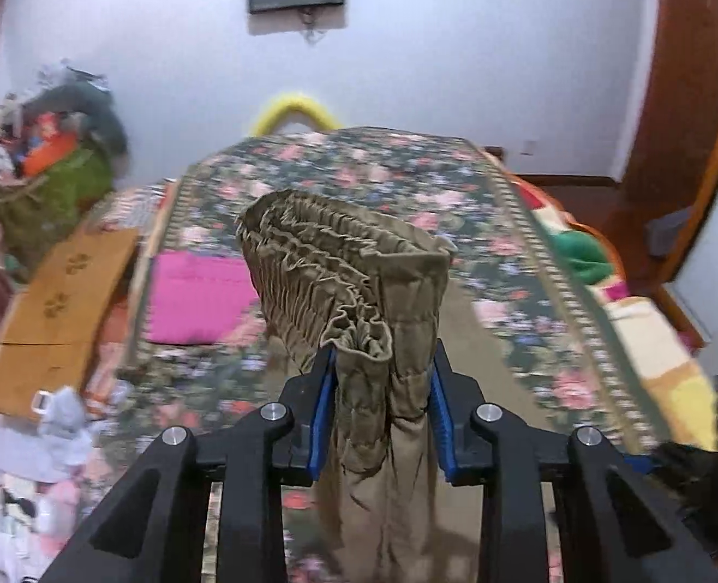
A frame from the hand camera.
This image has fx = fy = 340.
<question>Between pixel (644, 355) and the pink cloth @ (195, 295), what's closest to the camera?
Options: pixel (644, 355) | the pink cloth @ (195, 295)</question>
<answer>pixel (644, 355)</answer>
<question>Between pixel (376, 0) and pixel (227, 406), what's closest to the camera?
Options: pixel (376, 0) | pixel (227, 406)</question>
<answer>pixel (227, 406)</answer>
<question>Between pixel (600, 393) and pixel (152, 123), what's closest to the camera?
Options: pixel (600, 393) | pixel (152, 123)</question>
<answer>pixel (600, 393)</answer>
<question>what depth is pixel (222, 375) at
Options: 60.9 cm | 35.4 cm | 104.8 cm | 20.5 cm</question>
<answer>35.4 cm</answer>
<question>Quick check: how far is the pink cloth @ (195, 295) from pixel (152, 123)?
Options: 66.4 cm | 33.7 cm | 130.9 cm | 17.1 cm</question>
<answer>130.9 cm</answer>
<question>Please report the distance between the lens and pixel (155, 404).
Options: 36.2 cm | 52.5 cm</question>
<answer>36.2 cm</answer>
